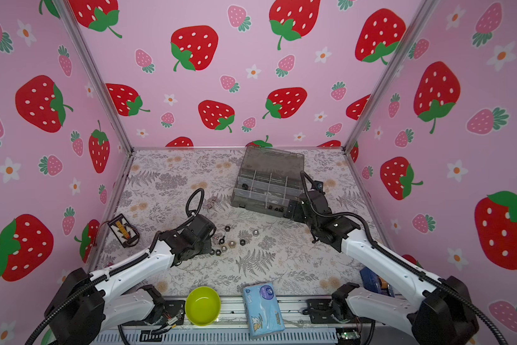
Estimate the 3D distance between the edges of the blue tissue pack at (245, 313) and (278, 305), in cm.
10.6
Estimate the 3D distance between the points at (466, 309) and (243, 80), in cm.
92.8
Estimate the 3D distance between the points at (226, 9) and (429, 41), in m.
0.697
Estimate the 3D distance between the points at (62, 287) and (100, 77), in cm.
82.0
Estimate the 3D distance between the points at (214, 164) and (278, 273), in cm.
57.5
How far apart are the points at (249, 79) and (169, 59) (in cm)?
33.6
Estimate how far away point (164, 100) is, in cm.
104.9
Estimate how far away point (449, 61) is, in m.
0.706
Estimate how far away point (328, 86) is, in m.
1.013
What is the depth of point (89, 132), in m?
0.950
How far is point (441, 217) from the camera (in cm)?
75.2
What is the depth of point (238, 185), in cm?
107.2
